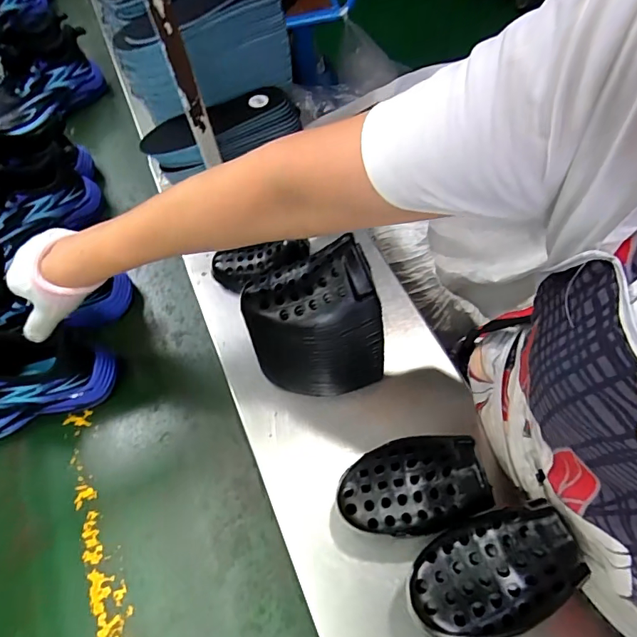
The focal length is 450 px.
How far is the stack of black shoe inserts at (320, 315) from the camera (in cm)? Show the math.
Endpoints: (309, 254), (354, 391)
True size ~ 14.7 cm
Apparent size = sqrt((354 - 309)**2 + (391 - 254)**2) = 144 px
Distance from the camera = focal length * true size / apparent size = 450 * 14.7 / 144 = 45.9 cm
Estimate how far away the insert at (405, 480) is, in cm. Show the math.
Endpoints: (337, 507), (484, 470)
True size ~ 12.9 cm
Apparent size = sqrt((484 - 337)**2 + (507 - 470)**2) = 152 px
Distance from the camera = focal length * true size / apparent size = 450 * 12.9 / 152 = 38.2 cm
